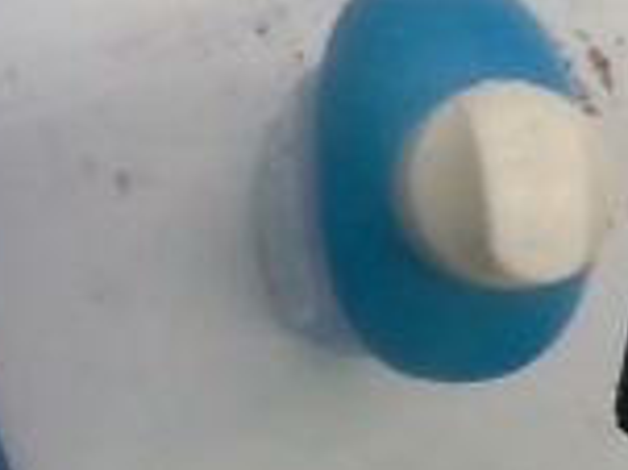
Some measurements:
**Find the distance between the point at (472, 143) and the point at (197, 201). I need it in cm. Tell me briefly.**
~19.7 centimeters

**Estimate the camera's range to the point at (289, 309). I need it in cm. Tell me briefly.**
Approximately 33.3 centimeters.

**The point at (297, 372) is how far from the point at (222, 39), in cm? Tell me briefly.**
I'd say 12.5 centimeters.

**The point at (472, 143) and the point at (197, 201): which one is nearer to the camera? Tell me briefly.**
The point at (472, 143).

**dist the point at (289, 309) to the point at (372, 151), in cm? Tell me briefly.**
My estimate is 17.5 centimeters.

**Could you estimate how far the point at (222, 39) is from the camera, in cm? Tell me briefly.**
About 33.1 centimeters from the camera.

**As seen in the photo, which lies farther from the camera: the point at (372, 151) or the point at (197, 68)? Tell me briefly.**
The point at (197, 68), by depth.

